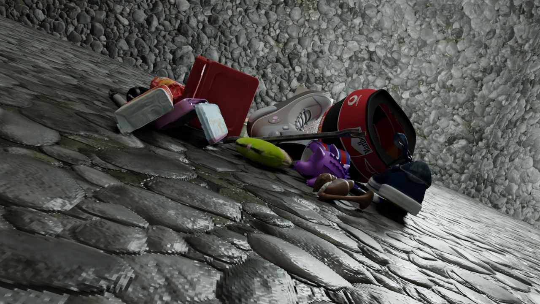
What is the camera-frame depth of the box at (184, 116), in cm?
73.6
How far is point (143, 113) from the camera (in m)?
0.595
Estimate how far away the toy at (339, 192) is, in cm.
63.1
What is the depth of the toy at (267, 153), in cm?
71.7
